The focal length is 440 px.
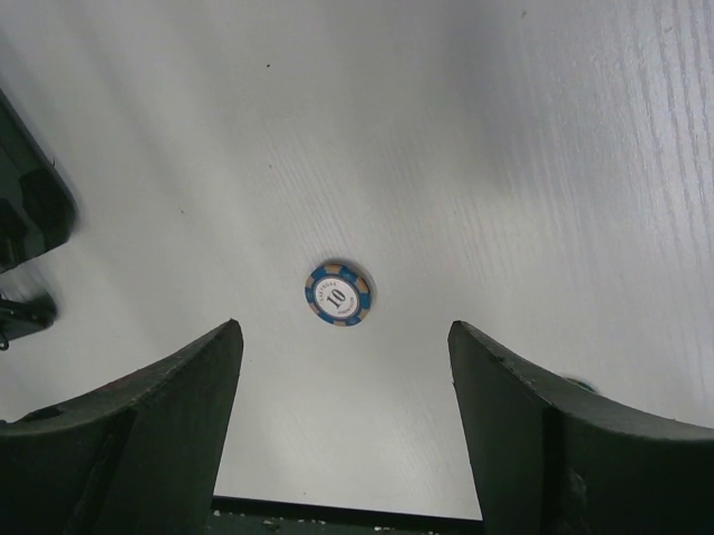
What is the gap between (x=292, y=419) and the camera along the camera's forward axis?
0.327m

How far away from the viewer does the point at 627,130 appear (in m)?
0.170

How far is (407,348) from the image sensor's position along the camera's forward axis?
0.846ft

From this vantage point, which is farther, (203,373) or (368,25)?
(368,25)

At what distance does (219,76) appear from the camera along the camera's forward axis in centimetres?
21.9

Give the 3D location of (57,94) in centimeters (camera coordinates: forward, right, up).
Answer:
(26.1, -18.1, 10.7)

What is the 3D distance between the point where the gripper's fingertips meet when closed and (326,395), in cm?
16.7

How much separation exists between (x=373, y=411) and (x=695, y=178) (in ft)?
0.715

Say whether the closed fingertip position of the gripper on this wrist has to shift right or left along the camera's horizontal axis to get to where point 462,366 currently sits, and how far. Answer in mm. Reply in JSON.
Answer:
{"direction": "right", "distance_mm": 36}

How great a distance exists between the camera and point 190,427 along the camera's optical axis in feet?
0.327

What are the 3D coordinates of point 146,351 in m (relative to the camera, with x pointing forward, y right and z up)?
(0.352, -0.170, -0.065)

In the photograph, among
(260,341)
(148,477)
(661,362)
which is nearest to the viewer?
(148,477)

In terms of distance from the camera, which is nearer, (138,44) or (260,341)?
(138,44)

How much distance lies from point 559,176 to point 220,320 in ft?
0.752

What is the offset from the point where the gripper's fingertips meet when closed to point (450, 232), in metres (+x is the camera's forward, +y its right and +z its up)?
(0.066, 0.050, 0.039)

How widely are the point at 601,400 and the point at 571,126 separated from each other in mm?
130

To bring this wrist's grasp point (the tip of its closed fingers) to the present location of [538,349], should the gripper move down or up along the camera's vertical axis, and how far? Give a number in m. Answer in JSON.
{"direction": "down", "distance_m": 0.021}

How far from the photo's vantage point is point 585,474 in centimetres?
6.4

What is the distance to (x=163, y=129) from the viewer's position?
246 millimetres

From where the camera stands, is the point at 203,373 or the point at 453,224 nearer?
the point at 203,373

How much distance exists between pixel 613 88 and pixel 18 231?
32.2 centimetres

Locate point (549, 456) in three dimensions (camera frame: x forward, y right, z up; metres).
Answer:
(0.076, 0.034, -0.033)

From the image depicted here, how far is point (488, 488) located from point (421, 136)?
0.482 feet

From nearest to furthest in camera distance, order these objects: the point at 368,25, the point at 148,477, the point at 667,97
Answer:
the point at 148,477
the point at 667,97
the point at 368,25

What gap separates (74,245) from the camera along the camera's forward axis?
12.66 inches

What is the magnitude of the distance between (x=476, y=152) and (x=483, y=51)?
1.59 inches

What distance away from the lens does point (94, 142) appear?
0.268 meters
